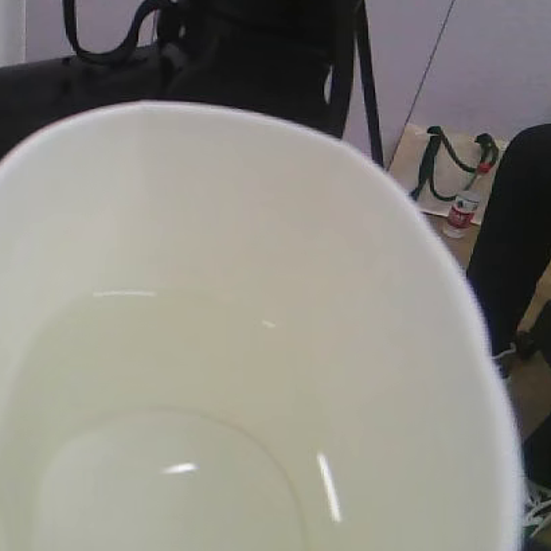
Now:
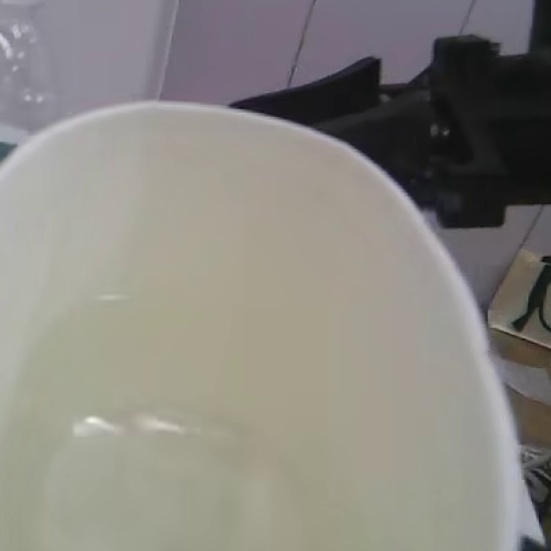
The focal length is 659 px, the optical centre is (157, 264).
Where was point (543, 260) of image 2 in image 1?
[429, 131]
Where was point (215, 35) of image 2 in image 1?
out of view
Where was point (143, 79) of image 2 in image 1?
out of view
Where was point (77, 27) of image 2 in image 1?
out of view
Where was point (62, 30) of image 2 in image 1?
out of view
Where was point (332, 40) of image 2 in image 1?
out of view
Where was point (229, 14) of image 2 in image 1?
out of view
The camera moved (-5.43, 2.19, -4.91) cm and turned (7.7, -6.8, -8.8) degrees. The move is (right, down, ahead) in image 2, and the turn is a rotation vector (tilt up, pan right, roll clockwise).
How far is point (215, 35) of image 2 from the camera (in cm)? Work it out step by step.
Match in image 1: out of view, so can't triangulate
Depth by eye ≈ 183.1 cm
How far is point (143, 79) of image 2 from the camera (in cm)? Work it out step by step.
Match in image 1: out of view, so can't triangulate
Depth by eye ≈ 172.6 cm
